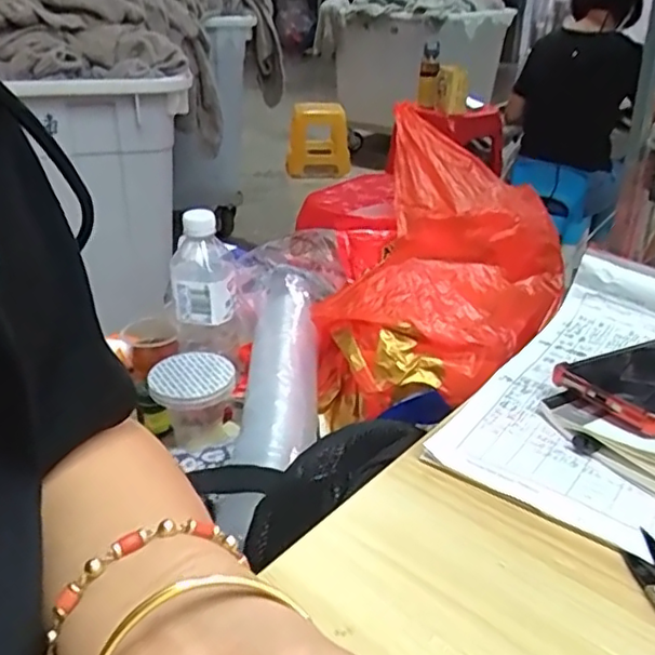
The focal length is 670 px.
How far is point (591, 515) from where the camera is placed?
1.130 ft

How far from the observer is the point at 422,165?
0.62 metres

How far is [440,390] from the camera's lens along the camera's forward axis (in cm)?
59.9

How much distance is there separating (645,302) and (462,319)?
6.02 inches

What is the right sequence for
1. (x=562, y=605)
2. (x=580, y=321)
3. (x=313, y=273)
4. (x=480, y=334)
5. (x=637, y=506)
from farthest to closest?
(x=313, y=273) > (x=480, y=334) > (x=580, y=321) > (x=637, y=506) > (x=562, y=605)

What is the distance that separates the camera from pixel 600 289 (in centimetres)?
52.4

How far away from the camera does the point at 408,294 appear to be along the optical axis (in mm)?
626

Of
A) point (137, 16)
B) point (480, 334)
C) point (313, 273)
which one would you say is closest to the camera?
point (480, 334)

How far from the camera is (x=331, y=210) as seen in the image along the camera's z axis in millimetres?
1369

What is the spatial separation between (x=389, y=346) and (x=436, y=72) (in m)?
1.93

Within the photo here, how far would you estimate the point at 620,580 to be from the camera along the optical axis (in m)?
0.31

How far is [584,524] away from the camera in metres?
0.34

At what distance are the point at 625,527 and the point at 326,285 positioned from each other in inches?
21.67

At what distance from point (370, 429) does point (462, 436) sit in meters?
0.09

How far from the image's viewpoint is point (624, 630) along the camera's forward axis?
291 millimetres

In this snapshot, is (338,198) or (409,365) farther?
(338,198)

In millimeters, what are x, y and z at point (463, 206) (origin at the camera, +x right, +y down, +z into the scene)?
(123, -109, 604)

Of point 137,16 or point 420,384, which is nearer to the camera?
point 420,384

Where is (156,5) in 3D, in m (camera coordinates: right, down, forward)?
(-0.392, -0.736, 1.527)

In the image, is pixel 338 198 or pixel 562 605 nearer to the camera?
pixel 562 605

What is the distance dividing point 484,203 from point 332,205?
79.1 centimetres

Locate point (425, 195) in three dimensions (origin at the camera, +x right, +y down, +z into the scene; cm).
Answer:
(9.0, -12.2, 61.6)

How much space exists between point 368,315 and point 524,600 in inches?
13.99
